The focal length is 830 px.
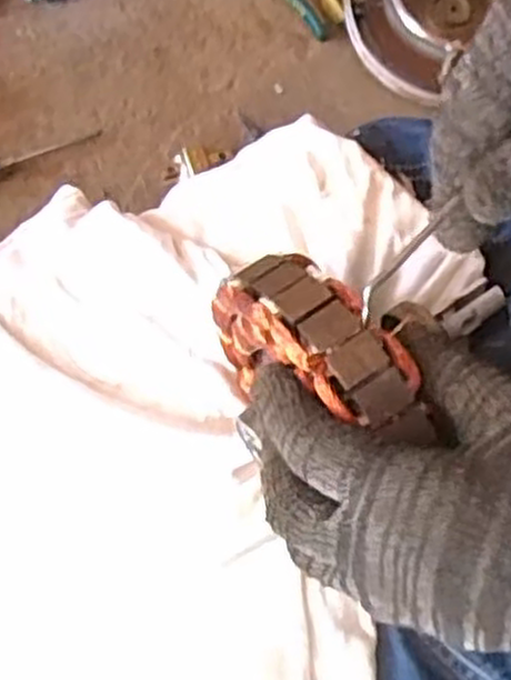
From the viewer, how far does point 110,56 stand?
831 mm

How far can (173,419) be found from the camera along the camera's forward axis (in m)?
0.407

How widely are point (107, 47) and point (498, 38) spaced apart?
626 millimetres

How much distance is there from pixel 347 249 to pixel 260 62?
1.677 ft

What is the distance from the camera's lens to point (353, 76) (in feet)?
2.803

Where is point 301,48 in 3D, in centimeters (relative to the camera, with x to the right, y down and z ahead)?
(4.9, -30.7, 85.4)

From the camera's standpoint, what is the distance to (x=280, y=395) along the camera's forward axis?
30.8 cm

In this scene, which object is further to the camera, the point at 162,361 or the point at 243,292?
the point at 162,361

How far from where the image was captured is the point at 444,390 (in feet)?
0.980

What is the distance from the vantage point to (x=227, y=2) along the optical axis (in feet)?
2.834

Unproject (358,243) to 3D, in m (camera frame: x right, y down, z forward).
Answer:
(0.049, -0.046, 0.395)

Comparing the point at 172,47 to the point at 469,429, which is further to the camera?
the point at 172,47

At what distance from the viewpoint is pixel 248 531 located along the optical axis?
401 millimetres

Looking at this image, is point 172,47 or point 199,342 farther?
point 172,47

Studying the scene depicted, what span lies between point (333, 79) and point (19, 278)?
0.516 meters

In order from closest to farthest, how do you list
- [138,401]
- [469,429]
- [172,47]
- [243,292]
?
[469,429] → [243,292] → [138,401] → [172,47]

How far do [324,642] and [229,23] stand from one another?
682 millimetres

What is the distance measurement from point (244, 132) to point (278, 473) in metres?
0.564

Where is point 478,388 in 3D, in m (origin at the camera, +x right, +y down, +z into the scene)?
(0.077, 0.016, 0.294)

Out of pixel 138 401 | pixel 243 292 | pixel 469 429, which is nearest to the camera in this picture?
pixel 469 429

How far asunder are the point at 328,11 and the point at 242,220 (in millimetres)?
542

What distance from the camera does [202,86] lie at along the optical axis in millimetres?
831

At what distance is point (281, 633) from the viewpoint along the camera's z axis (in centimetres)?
35.9
